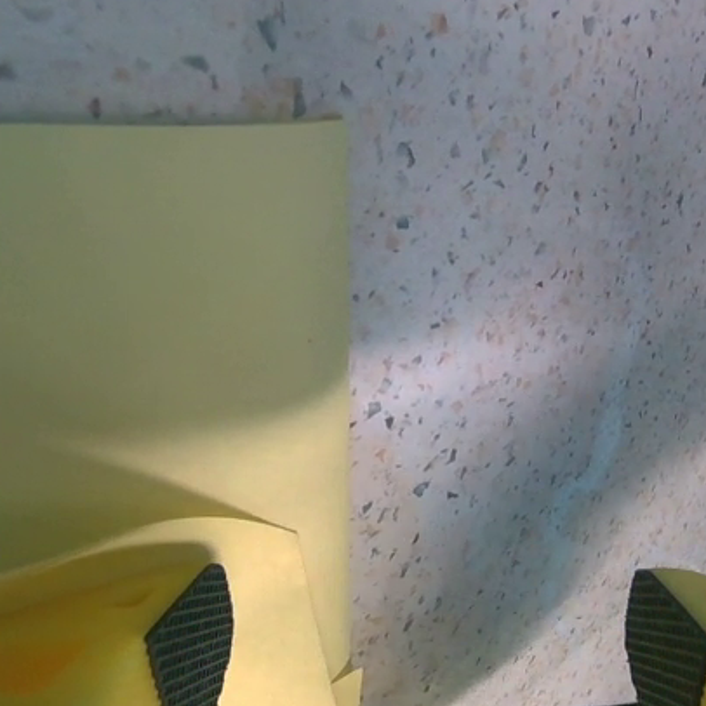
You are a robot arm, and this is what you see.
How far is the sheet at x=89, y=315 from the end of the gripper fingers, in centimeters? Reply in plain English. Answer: The sheet at x=89, y=315 lies roughly 5.7 cm from the fingertips.
